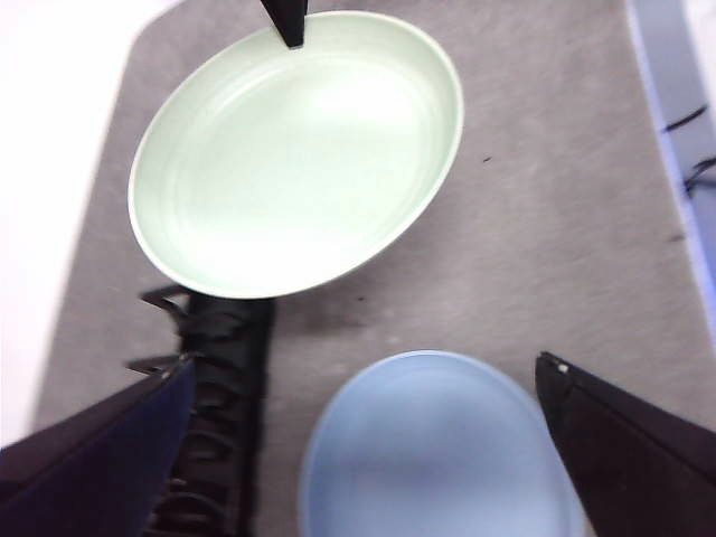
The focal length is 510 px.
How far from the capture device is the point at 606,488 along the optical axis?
0.258ft

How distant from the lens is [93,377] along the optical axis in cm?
63.8

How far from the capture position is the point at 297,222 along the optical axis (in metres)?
0.304

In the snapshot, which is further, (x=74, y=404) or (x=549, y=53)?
(x=74, y=404)

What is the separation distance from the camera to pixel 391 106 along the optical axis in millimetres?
314

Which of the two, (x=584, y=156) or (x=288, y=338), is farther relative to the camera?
(x=288, y=338)

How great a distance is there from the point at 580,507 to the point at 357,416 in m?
0.330

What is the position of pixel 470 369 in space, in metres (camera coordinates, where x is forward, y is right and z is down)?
(0.355, 0.073, 0.070)

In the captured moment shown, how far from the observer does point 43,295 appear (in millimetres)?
731

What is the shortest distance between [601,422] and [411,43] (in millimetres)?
268

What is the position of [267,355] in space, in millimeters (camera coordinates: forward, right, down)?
(494, -96, 83)

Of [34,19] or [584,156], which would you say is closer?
[584,156]

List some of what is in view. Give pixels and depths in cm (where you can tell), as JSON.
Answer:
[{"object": "rack", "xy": [218, 382]}, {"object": "blue plate", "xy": [431, 449], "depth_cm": 36.8}, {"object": "green plate", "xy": [297, 151], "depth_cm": 32.7}]

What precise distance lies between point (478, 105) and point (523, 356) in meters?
0.232

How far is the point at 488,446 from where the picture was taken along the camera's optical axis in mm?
347

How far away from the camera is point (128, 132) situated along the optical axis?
81.9cm

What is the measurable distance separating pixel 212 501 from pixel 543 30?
0.471 meters

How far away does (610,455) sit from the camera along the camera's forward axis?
0.266 ft
